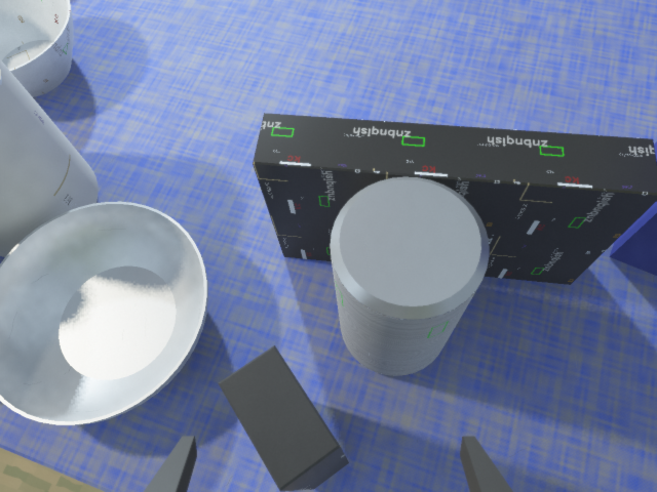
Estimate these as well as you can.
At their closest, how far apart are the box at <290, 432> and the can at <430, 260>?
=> 4 centimetres
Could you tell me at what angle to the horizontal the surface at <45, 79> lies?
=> 61 deg
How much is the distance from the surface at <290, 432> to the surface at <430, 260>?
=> 9 centimetres
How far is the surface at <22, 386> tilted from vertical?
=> 36 deg
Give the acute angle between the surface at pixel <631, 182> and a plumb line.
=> 90 deg
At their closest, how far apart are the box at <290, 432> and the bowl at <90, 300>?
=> 5 centimetres
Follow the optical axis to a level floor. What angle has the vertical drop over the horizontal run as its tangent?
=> 65 deg
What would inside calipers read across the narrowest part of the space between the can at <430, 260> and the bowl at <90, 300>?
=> 8 centimetres
